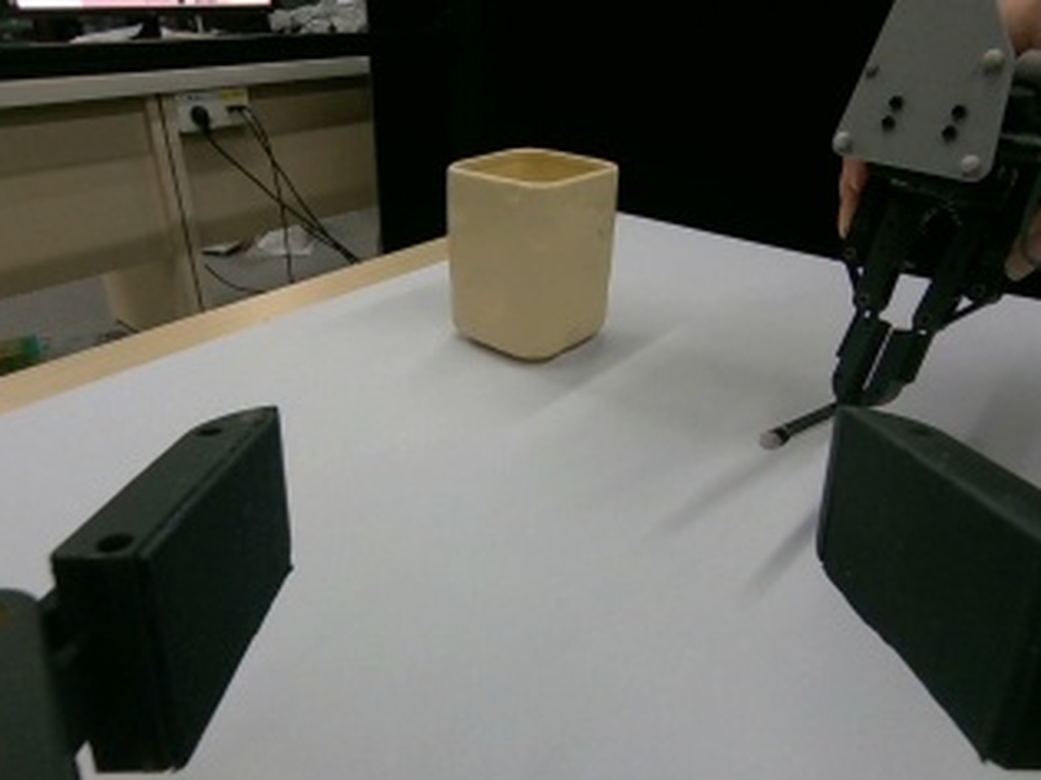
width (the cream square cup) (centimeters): 9.8
